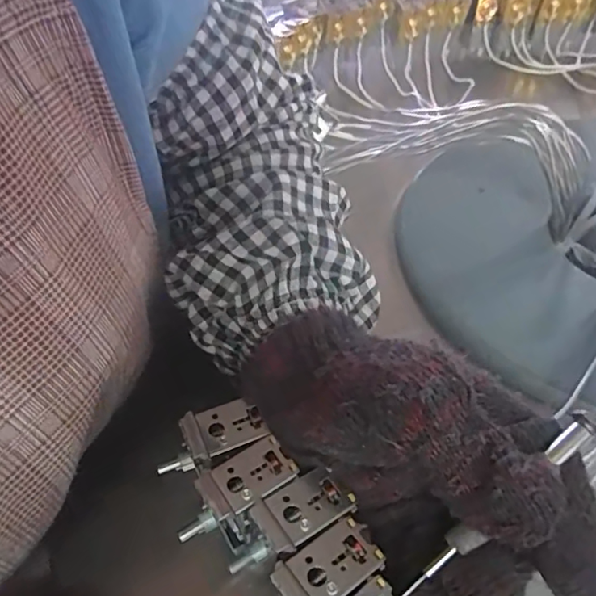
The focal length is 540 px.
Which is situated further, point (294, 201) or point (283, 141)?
point (283, 141)

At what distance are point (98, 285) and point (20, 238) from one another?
1.30 inches

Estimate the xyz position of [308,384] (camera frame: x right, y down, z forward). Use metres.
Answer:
(0.004, 0.033, 0.198)

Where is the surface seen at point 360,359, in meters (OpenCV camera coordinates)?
(0.022, 0.024, 0.197)

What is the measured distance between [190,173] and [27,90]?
0.121 m

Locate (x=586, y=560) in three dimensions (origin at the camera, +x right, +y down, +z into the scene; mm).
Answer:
(90, 83, 166)

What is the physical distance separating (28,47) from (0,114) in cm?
2.4

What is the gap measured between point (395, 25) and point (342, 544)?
51.8cm

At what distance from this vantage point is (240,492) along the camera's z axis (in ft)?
0.673

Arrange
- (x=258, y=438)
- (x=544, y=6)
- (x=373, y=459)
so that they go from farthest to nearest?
(x=544, y=6) → (x=258, y=438) → (x=373, y=459)

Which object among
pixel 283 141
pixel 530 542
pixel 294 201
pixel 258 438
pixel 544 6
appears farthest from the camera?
pixel 544 6

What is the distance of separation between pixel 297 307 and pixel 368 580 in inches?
4.35

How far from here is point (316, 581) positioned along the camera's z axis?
0.181m

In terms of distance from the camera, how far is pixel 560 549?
0.554ft

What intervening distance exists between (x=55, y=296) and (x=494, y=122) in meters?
0.310

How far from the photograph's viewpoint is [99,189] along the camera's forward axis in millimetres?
204

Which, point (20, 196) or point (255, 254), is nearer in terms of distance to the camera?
point (20, 196)

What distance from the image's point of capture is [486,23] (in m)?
0.593

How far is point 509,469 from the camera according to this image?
0.544ft

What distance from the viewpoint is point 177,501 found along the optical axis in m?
0.291

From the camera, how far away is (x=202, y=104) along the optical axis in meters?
0.272

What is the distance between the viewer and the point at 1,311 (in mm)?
169
